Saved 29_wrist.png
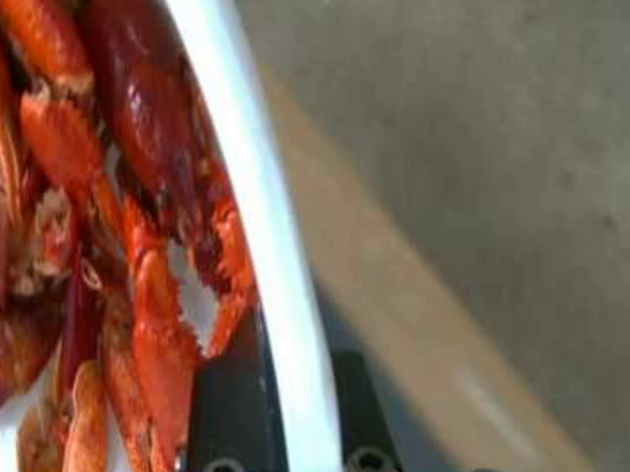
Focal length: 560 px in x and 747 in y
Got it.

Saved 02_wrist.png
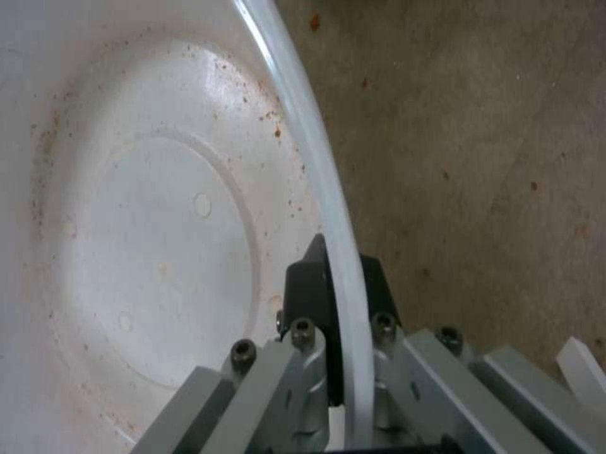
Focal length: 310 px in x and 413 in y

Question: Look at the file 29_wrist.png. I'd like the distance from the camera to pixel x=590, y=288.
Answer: About 0.840 m from the camera.

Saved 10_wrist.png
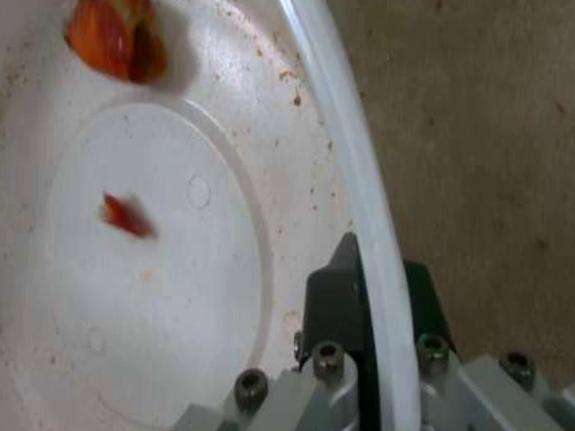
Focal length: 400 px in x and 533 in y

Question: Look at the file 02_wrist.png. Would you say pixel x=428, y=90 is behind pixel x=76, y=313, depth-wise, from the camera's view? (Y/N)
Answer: Y.

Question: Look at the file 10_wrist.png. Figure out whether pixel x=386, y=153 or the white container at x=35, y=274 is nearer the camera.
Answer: That's the white container at x=35, y=274.

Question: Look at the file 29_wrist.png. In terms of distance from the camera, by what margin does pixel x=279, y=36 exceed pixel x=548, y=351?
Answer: About 0.133 m further away.

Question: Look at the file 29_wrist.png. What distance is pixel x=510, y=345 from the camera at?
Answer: Around 0.883 m.

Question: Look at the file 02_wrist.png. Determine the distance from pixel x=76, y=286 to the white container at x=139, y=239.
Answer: Approximately 0.052 m.

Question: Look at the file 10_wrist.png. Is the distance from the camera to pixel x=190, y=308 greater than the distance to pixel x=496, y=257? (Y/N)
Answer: N.

